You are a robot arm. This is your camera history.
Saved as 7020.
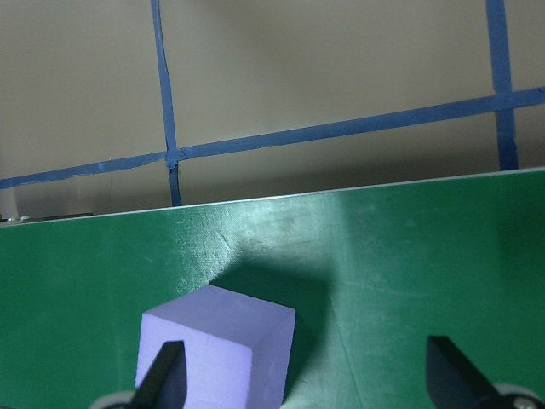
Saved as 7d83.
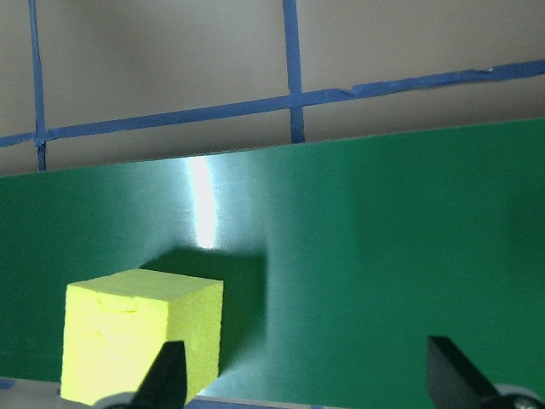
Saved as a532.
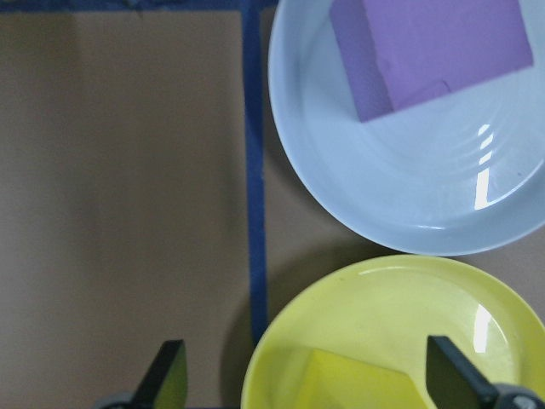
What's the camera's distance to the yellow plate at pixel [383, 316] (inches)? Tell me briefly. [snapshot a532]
About 9.5 inches from the camera.
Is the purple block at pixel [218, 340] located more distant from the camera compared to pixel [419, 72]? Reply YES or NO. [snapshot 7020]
NO
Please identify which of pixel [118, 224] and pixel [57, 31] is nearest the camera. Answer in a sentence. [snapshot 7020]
It's pixel [118, 224].
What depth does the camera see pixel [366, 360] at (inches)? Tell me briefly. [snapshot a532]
About 9.7 inches from the camera.
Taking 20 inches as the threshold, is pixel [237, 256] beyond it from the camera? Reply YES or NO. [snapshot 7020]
NO
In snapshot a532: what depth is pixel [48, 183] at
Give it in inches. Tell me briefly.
About 8.9 inches from the camera.
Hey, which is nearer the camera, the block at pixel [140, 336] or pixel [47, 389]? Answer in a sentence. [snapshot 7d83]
The closer one is the block at pixel [140, 336].
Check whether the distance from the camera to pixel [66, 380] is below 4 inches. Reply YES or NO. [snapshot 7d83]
NO
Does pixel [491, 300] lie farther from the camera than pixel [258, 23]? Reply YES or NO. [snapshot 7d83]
NO
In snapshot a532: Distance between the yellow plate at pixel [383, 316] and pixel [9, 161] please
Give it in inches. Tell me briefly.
Close to 9.3 inches.
